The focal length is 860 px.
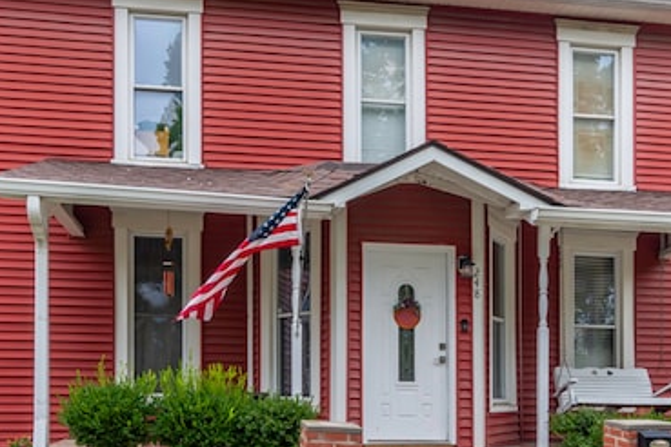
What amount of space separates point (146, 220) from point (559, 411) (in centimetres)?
485

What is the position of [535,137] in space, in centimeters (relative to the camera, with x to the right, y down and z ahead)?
(236, -102, 1017)

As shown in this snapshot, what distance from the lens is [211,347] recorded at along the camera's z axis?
9134 millimetres

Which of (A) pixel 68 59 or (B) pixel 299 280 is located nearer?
(B) pixel 299 280

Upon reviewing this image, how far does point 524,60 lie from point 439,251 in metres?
2.84

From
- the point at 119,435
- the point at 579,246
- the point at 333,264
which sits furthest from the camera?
the point at 579,246

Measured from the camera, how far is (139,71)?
30.8 ft

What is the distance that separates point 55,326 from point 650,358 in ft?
22.2

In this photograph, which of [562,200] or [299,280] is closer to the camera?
[299,280]

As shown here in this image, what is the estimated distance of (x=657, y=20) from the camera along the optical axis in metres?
10.3

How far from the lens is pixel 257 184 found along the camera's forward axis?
8.58m

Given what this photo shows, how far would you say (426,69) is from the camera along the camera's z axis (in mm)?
9894

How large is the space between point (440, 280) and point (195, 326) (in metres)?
2.63

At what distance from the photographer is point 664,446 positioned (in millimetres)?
6490

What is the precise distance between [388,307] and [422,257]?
63 cm

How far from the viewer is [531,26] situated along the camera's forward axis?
33.4 feet

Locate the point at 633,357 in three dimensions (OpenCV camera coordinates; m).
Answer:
(3.48, 1.56, 10.02)

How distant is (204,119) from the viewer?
9.44 m

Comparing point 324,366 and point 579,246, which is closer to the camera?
point 324,366

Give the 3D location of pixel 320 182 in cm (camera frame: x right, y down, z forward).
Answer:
(-14, -39, 825)

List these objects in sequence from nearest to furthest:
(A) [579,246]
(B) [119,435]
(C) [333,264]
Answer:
(B) [119,435] < (C) [333,264] < (A) [579,246]

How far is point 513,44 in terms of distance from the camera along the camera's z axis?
10154 millimetres

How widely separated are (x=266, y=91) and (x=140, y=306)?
107 inches
